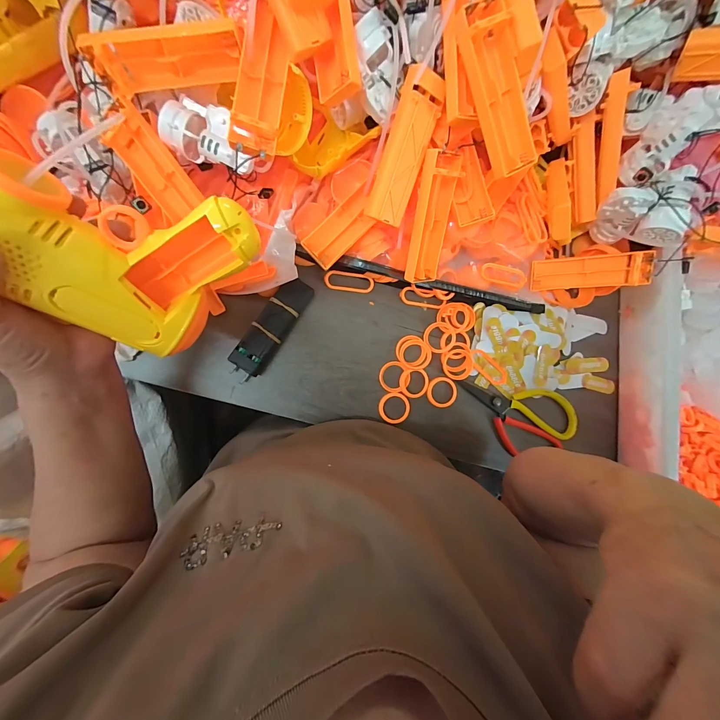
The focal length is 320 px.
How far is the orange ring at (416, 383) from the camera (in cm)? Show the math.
Endpoints: (399, 381), (429, 381)
Physical size ≈ 3.4 cm
Size in pixels = 429 − 399 = 30 px
Distance from the camera = focal length × physical size / size in pixels = 320 × 3.4 / 30 = 36.3 cm
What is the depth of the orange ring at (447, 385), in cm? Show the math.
Endpoints: (441, 376), (441, 408)
Physical size ≈ 3.7 cm
Size in pixels = 408 − 376 = 32 px
Distance from the camera = focal length × physical size / size in pixels = 320 × 3.7 / 32 = 37.0 cm
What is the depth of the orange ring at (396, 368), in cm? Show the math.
Endpoints: (378, 376), (410, 377)
Physical size ≈ 3.5 cm
Size in pixels = √((410 − 378)² + (377 − 376)²) = 32 px
Distance from the camera = focal length × physical size / size in pixels = 320 × 3.5 / 32 = 35.0 cm
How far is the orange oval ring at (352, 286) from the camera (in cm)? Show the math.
Endpoints: (323, 279), (375, 285)
Physical size ≈ 5.8 cm
Size in pixels = √((375 − 323)² + (285 − 279)²) = 52 px
Distance from the camera = focal length × physical size / size in pixels = 320 × 5.8 / 52 = 35.7 cm
